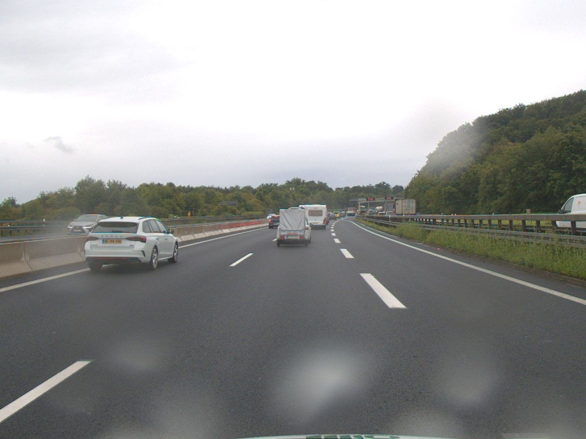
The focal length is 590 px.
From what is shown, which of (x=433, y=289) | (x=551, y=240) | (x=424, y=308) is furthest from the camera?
(x=551, y=240)

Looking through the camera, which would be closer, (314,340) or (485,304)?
(314,340)

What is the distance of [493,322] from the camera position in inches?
332

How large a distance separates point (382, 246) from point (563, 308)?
1959 centimetres

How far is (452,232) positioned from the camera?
94.0ft

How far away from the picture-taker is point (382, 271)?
16522mm

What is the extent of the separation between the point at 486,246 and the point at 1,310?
1676 centimetres

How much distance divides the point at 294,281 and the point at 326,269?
133 inches

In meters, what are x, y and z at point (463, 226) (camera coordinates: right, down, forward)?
(7.28, 0.28, 24.87)

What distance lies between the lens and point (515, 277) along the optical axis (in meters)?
14.8

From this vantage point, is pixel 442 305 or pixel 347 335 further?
pixel 442 305

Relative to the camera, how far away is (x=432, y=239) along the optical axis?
104 ft

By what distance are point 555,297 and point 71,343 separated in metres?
8.69

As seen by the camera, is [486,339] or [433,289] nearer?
[486,339]

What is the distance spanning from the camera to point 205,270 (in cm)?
1693

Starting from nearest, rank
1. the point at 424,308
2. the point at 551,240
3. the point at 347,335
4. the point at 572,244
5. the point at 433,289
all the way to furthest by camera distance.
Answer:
1. the point at 347,335
2. the point at 424,308
3. the point at 433,289
4. the point at 572,244
5. the point at 551,240

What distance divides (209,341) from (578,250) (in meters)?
10.8

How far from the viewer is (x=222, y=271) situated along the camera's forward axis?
16.4 meters

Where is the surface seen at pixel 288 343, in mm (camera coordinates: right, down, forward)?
(-51, 1430, 7165)

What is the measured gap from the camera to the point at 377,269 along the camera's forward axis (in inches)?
678

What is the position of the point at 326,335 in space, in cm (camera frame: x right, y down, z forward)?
(43, 143, 761)

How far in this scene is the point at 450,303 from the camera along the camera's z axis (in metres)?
10.3

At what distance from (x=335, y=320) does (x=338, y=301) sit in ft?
6.49
